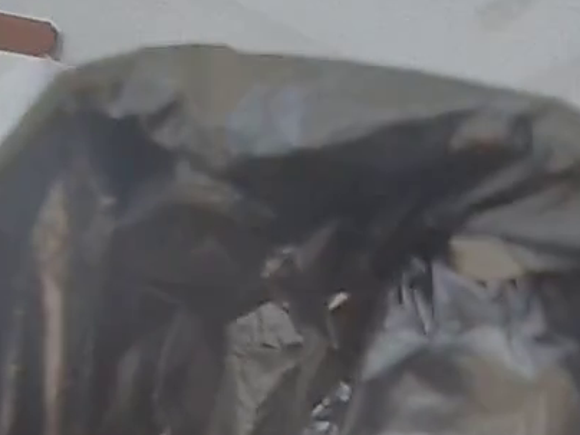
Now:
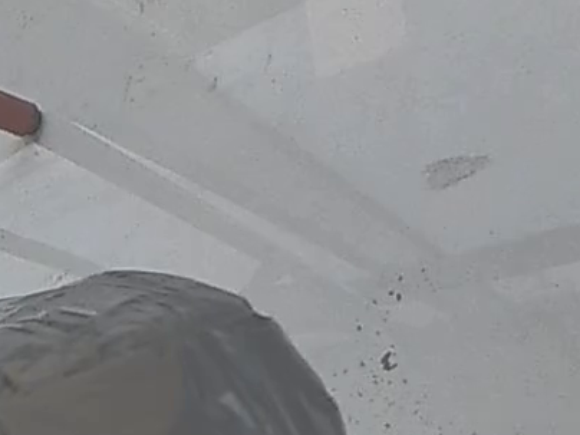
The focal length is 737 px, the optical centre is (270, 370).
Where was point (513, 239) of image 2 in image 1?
[572, 66]
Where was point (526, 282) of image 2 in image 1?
out of view
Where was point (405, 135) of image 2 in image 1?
out of view
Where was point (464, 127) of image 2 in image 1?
out of view
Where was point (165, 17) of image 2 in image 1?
out of view
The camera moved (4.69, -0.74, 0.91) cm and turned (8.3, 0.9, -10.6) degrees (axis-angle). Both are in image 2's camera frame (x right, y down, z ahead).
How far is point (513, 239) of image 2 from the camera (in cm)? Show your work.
In image 1: (572, 66)
Lens distortion: too large to triangulate
Depth ~ 34.2 cm
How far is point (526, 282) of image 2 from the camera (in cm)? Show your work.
In image 1: out of view, so can't triangulate
Depth ~ 33.7 cm
